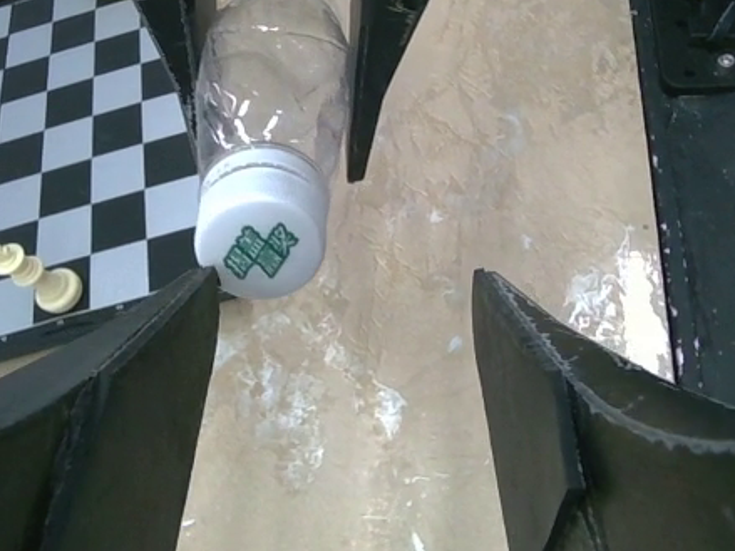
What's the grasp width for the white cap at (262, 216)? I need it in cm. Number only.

2.8

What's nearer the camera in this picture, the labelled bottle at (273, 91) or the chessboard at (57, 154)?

labelled bottle

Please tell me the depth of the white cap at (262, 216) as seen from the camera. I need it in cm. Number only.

14.1

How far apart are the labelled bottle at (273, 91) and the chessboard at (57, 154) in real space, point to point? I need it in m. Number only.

0.319

